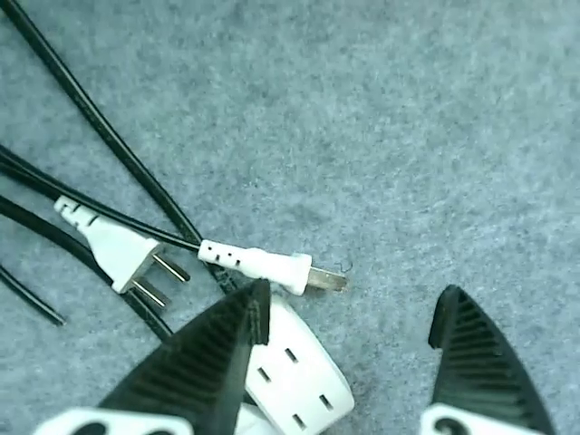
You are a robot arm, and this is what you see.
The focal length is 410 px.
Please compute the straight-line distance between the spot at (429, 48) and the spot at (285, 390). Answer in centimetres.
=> ~14.6 centimetres
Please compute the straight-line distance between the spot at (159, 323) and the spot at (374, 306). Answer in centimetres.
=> ~9.0 centimetres
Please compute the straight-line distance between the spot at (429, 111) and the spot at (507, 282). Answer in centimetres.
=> ~8.3 centimetres
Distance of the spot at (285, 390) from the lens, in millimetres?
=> I'd estimate 157 millimetres.
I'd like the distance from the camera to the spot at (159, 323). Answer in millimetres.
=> 166 millimetres, roughly.
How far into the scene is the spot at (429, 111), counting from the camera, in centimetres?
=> Close to 16.9 centimetres.
